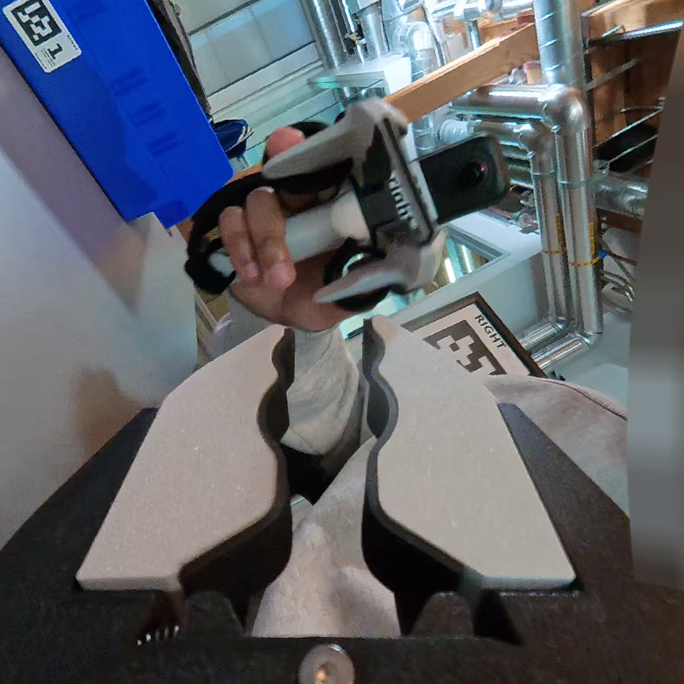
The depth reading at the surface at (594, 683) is 5.2 cm.
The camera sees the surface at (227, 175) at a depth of 39.3 cm.
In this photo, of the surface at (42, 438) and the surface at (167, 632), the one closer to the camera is the surface at (167, 632).
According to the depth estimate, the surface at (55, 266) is 23.0 cm from the camera.
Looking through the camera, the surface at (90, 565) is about 6.3 cm away.
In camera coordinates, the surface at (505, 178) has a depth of 29.4 cm.
